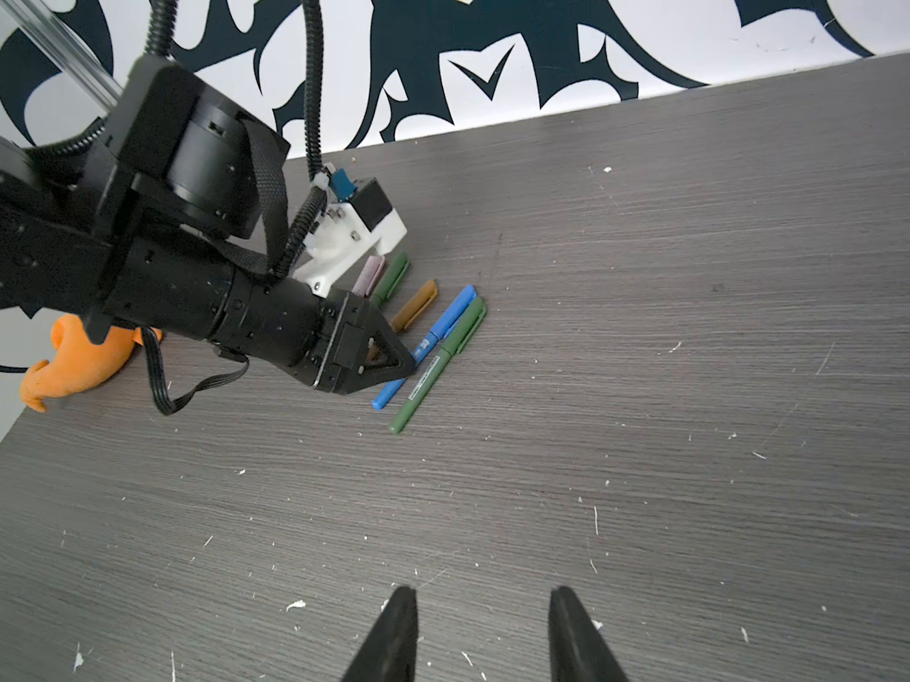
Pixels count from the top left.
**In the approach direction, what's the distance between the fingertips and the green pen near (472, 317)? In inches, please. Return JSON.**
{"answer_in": 11.6}

